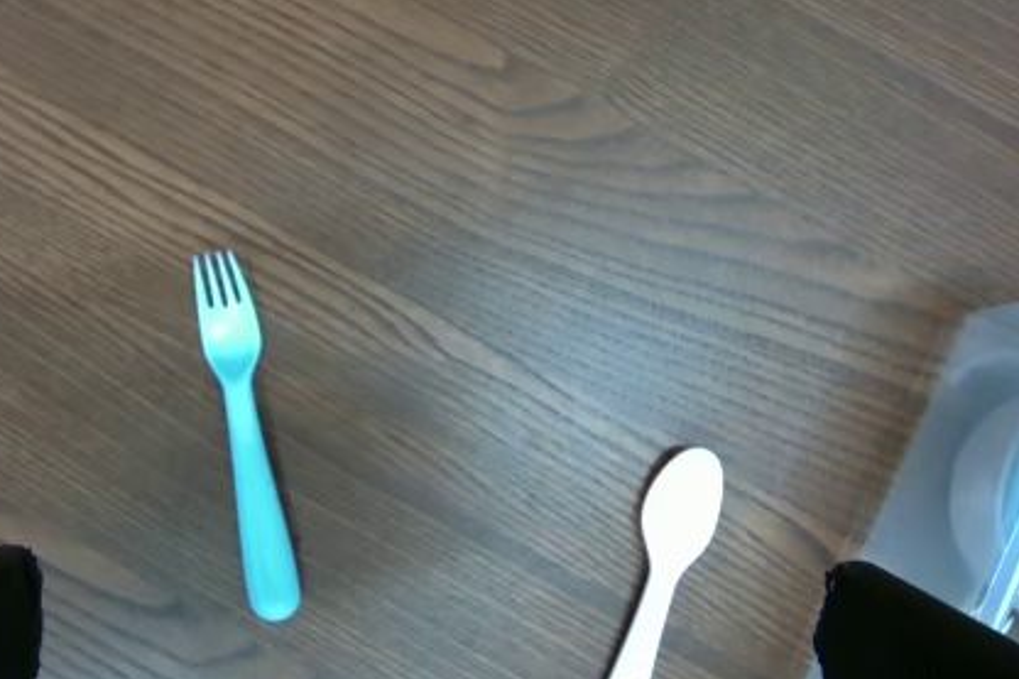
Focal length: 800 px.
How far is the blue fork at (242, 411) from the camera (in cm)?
34.2
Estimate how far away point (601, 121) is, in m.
0.367
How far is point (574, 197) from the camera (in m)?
0.364
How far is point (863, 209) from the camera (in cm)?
37.0
